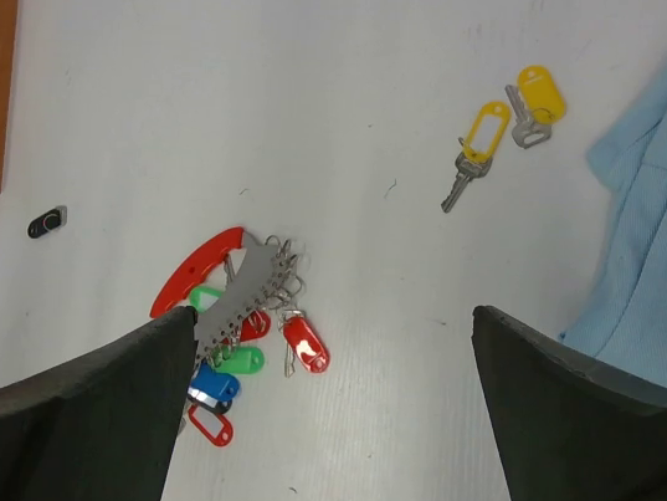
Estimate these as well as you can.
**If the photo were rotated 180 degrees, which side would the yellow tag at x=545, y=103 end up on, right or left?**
left

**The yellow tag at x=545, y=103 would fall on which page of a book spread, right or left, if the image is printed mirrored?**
left

